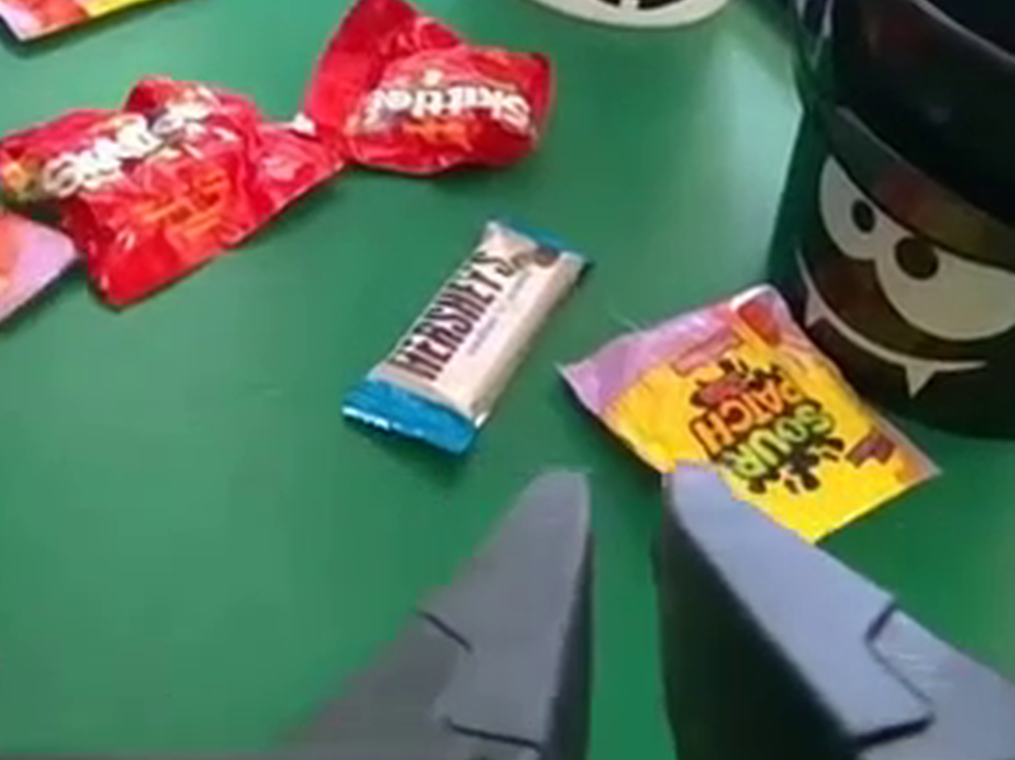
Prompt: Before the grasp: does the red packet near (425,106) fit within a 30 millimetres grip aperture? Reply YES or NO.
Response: NO

